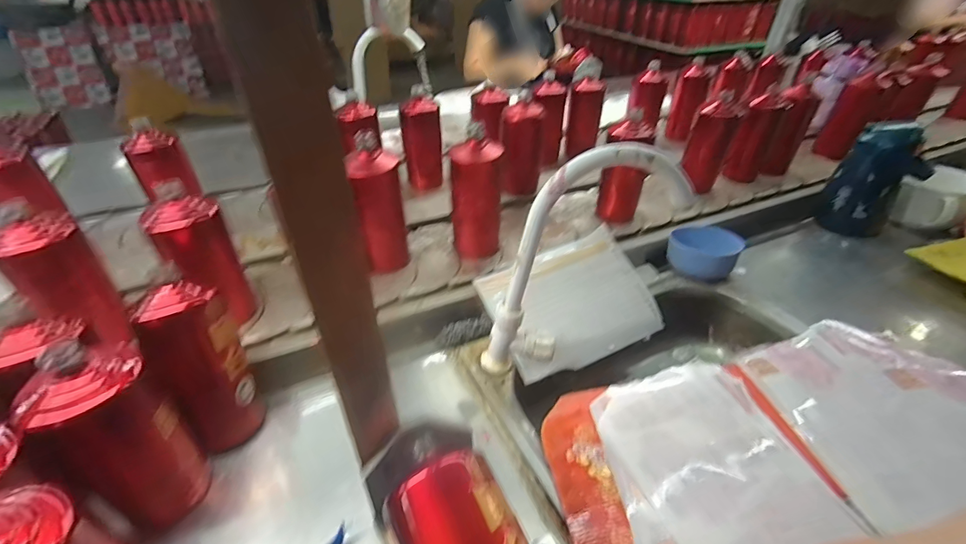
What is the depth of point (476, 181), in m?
0.64
